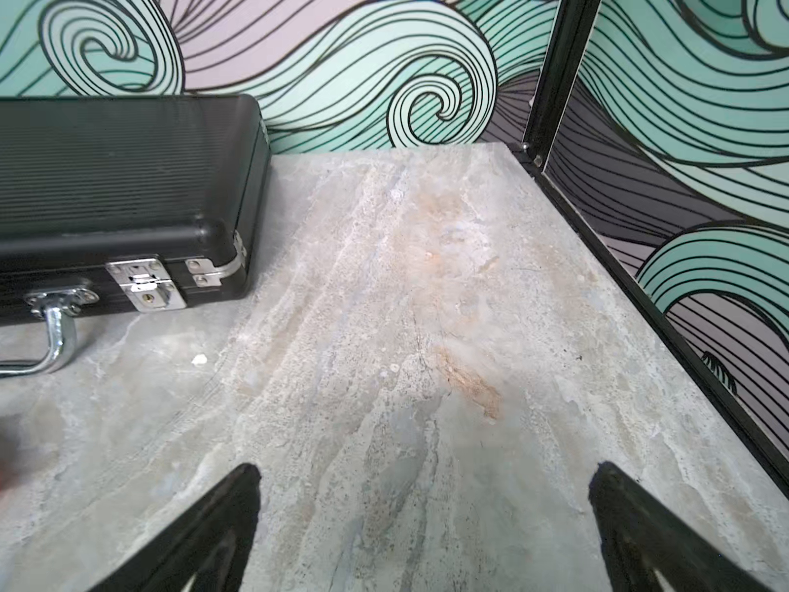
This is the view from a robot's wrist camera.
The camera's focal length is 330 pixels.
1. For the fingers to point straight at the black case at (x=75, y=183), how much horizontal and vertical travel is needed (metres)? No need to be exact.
0.22m left; 0.05m up.
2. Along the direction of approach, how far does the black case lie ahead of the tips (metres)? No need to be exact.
Around 0.15m.
